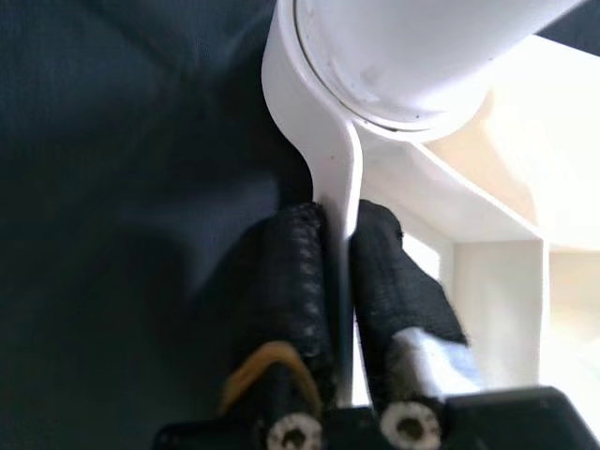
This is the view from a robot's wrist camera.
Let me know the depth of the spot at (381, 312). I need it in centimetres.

6.2 cm

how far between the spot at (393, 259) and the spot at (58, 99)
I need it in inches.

3.7 in

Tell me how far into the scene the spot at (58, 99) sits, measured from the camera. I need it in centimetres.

9.9 cm

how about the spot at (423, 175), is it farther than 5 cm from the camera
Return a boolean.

true

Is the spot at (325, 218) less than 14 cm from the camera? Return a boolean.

true

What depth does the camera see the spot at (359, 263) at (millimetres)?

70 mm

